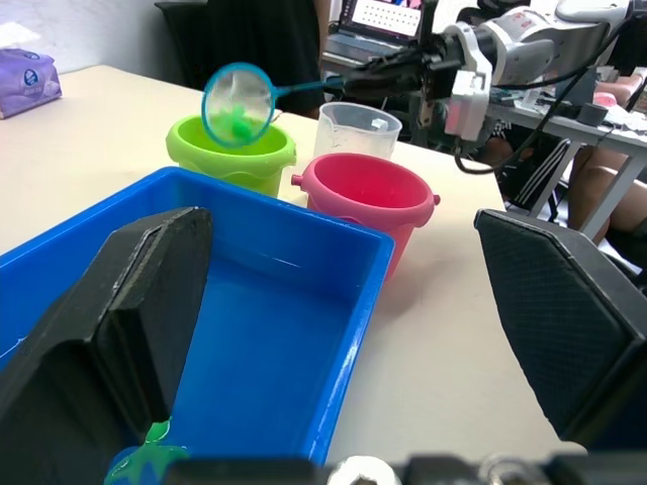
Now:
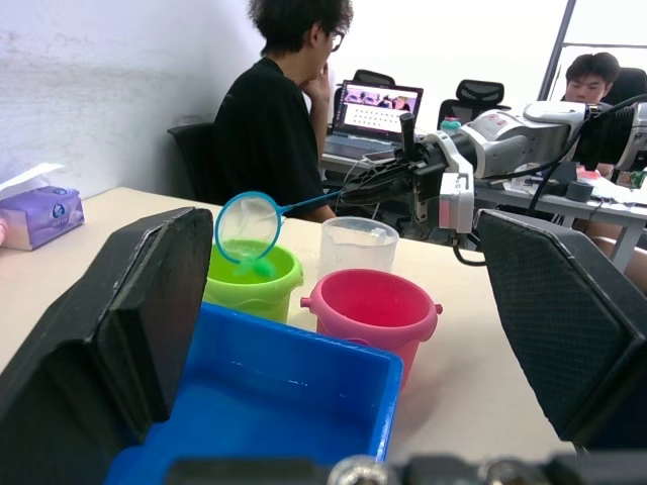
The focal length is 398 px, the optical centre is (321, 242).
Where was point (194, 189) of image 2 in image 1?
[184, 73]
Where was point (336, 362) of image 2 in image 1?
[324, 239]
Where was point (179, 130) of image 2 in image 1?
[168, 6]
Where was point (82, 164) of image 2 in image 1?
[57, 31]
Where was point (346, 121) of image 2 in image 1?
[354, 19]
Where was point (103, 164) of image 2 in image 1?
[82, 34]
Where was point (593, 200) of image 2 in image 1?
[605, 125]
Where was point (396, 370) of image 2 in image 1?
[387, 248]
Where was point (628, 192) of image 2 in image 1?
[641, 120]
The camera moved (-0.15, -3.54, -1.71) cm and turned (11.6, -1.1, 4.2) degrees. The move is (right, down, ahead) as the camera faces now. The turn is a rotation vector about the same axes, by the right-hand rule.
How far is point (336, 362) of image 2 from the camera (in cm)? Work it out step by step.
In image 1: (324, 239)
Lens distortion: small
With the camera's turn undone = (324, 239) rotated by (-11.6, 1.1, -4.2) degrees = (335, 320)
Disparity in y = 320 - 362 = -42 px
Pixels from centre = 320 - 242 = 78 px
Depth = (focal length * move down - pixels from centre * move ahead) / disparity = (398 * (-3.54) - 78 * (-1.71)) / (-42) = (-1408.92 - (-133.38)) / (-42) = -1275.54 / (-42) = 30.4 cm
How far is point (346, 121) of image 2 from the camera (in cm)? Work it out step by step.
In image 1: (354, 19)
Lens distortion: small
With the camera's turn undone = (354, 19) rotated by (-11.6, 1.1, -4.2) degrees = (346, 113)
Disparity in y = 113 - 121 = -8 px, too small to triangulate
Depth by eye ≈ 157.6 cm
